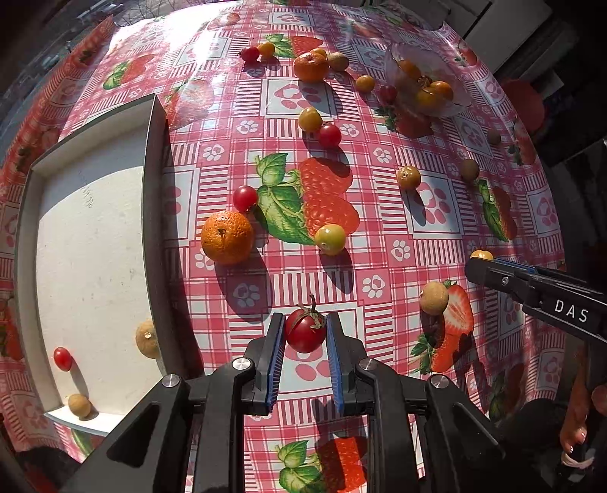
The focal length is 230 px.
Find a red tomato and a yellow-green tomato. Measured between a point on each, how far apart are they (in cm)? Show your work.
Red tomato: pixel (304, 325), depth ≈ 11.0 cm
Yellow-green tomato: pixel (329, 238), depth ≈ 16.2 cm
Gap in the image plane ≈ 5.0 cm
Depth gap = 16.2 − 11.0 = 5.2 cm
Distance = √(gap in the image plane² + depth gap²) = √(5.0² + 5.2²) = 7.2 cm
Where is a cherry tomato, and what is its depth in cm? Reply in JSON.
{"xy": [245, 195], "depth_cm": 15.9}
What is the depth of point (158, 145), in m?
0.157
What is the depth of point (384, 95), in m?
0.210
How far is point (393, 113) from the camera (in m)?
0.216
